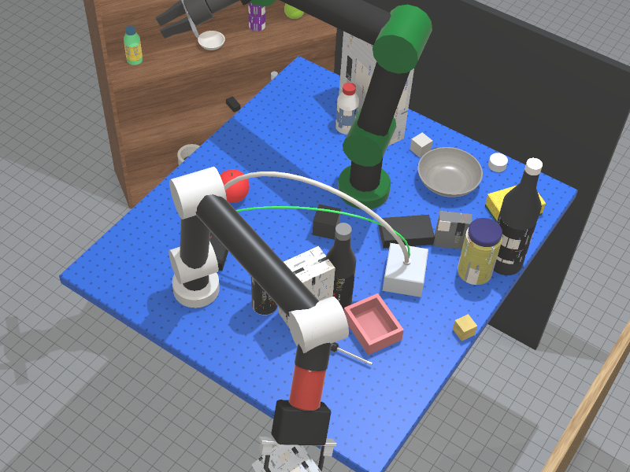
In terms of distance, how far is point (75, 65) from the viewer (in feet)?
12.37

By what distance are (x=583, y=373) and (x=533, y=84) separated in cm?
104.7

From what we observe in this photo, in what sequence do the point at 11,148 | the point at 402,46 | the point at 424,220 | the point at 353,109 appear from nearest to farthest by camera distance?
the point at 402,46 < the point at 424,220 < the point at 353,109 < the point at 11,148

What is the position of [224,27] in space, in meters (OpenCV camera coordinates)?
(-0.289, -0.663, 3.094)

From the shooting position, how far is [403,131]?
2.27 meters

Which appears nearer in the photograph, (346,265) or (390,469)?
(346,265)

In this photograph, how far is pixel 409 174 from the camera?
87.22 inches

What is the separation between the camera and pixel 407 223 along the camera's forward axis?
82.16 inches

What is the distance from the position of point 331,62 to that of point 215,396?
1.26 meters

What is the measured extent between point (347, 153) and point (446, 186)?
28.1 centimetres

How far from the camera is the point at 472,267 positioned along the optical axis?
77.79 inches

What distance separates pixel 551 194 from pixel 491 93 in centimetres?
37.1

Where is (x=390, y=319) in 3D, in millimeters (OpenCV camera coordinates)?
(150, 166, 1923)

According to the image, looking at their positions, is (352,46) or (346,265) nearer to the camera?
(346,265)

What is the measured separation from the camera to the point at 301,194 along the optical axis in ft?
7.10

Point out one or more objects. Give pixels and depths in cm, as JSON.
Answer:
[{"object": "block", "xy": [465, 327], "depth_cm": 191.5}, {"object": "bottle", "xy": [342, 264], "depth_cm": 185.1}]

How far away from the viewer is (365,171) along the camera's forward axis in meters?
2.08

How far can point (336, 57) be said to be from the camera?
268.1 cm
